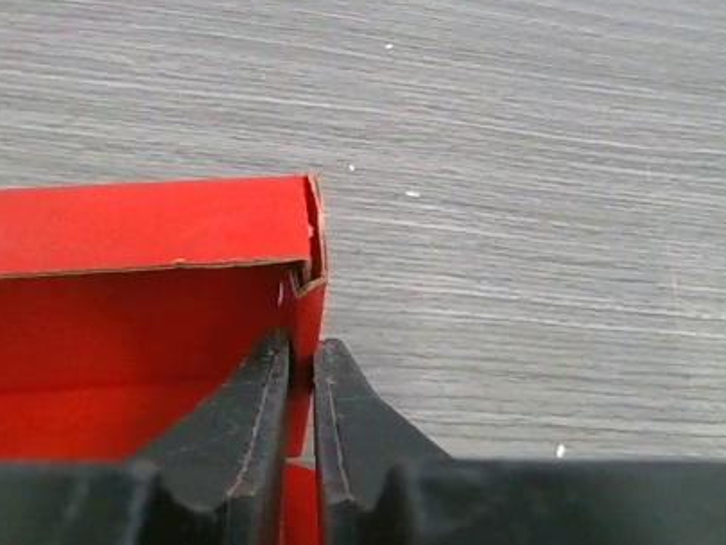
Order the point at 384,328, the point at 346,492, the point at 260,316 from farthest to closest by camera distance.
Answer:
the point at 384,328, the point at 260,316, the point at 346,492

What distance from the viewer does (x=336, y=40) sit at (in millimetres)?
254

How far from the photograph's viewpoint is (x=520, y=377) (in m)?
0.210

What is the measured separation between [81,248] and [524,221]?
0.161m

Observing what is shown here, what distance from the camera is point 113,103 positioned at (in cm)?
22.2

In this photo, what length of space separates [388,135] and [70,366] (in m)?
0.131

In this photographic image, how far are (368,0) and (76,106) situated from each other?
0.383 feet

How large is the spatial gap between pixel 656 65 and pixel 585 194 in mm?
77

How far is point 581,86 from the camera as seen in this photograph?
0.269 m

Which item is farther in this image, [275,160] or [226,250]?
[275,160]

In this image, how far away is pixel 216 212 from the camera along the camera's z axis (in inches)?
4.51

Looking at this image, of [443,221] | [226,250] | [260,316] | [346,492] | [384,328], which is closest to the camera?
[346,492]

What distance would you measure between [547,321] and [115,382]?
0.423ft

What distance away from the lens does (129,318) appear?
14.6 cm

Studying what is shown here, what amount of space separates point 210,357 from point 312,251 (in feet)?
0.194

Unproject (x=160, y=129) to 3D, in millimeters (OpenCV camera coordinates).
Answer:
(-65, -46, 222)

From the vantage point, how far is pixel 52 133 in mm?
212

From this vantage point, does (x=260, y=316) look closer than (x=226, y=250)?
No

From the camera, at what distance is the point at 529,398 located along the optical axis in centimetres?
20.7

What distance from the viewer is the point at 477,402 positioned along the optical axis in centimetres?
20.4

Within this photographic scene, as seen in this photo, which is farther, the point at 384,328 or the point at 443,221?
the point at 443,221

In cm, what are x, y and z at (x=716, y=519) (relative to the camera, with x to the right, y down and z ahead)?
(1.7, 1.2, 3.4)

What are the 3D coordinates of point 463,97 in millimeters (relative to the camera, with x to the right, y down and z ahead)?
(36, -63, 255)
